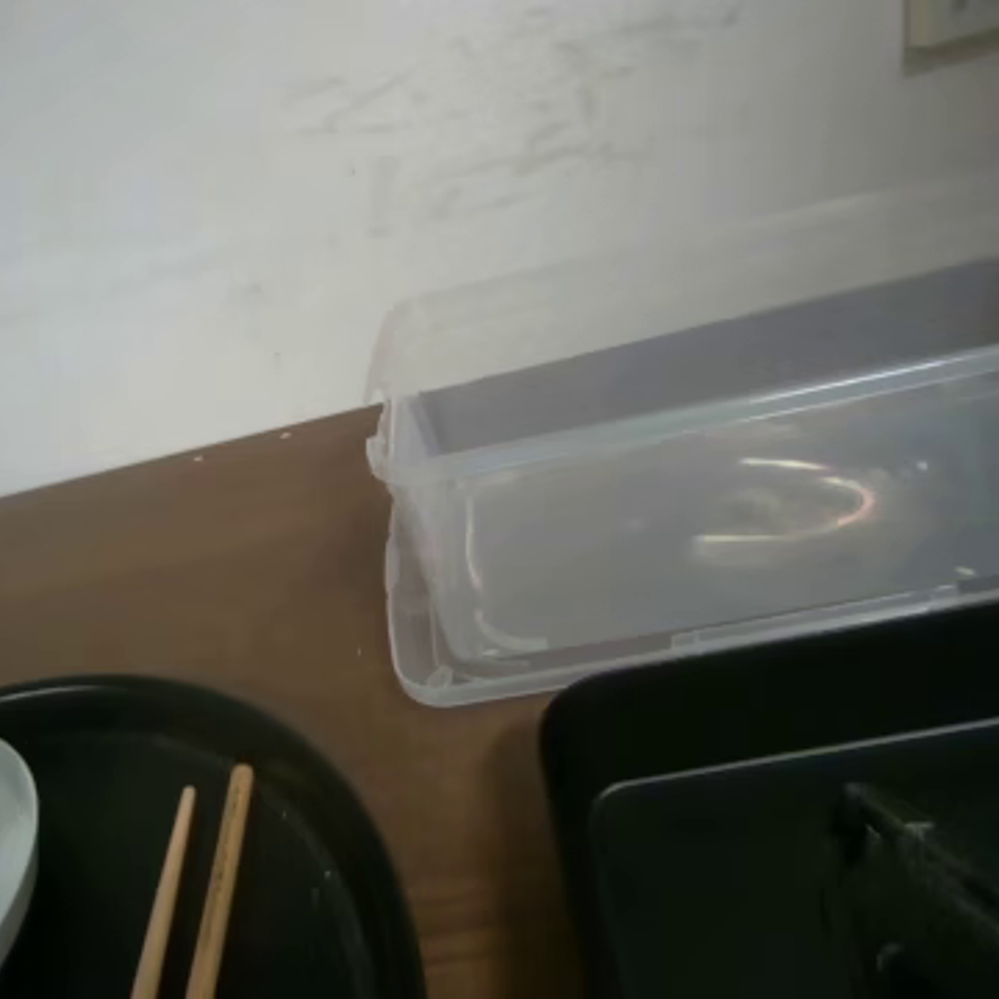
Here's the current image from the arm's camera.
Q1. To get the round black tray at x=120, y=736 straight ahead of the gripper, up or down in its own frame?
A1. In the gripper frame, pointing straight at the round black tray at x=120, y=736 requires the gripper to move down.

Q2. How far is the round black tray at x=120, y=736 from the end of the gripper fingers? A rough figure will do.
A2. The fingertips are 12 inches from the round black tray at x=120, y=736.

